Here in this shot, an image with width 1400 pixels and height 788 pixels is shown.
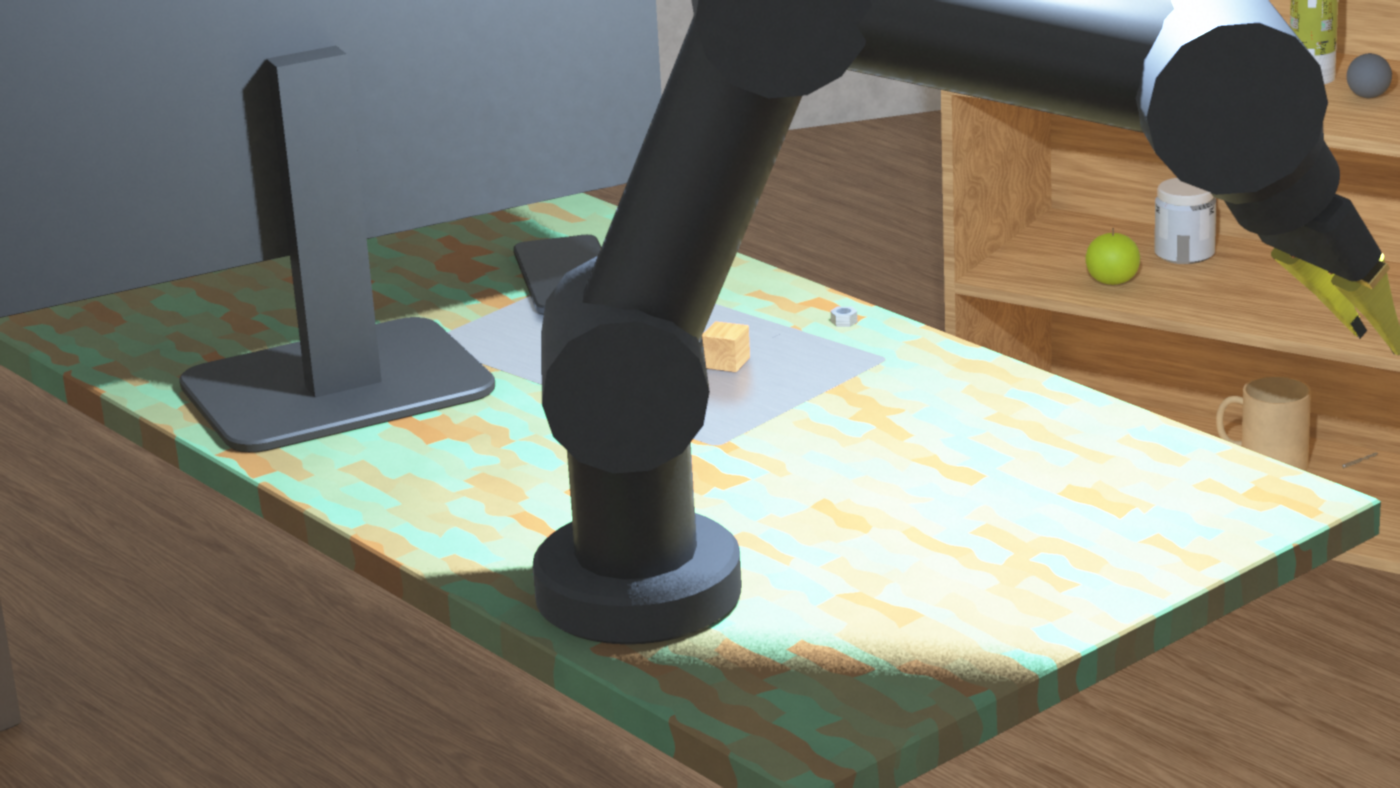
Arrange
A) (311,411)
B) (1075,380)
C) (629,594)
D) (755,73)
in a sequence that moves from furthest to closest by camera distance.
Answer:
(1075,380) > (311,411) > (629,594) > (755,73)

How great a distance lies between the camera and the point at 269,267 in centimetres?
258.0

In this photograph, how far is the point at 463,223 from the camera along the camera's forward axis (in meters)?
2.65

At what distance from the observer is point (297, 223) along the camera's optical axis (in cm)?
223.8

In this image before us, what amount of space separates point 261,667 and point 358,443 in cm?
155.8

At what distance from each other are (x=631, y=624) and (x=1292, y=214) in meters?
0.50

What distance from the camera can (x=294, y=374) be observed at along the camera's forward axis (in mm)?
2340

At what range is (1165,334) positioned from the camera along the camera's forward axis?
4.21 m

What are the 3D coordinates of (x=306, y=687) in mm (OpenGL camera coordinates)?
(-493, -367, -3686)

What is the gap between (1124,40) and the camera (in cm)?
174.5

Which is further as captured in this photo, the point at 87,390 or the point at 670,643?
the point at 87,390

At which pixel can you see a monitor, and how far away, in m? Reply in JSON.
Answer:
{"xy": [302, 167], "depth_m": 2.223}

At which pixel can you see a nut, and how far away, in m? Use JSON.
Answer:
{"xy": [844, 316], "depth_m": 2.391}

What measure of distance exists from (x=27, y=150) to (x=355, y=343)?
29.9 cm

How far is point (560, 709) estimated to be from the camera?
360.4cm

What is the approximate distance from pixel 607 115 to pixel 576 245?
237 mm

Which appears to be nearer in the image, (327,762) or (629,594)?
(629,594)

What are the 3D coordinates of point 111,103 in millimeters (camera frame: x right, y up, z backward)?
(-433, 214, -2167)

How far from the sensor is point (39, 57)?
213.1cm
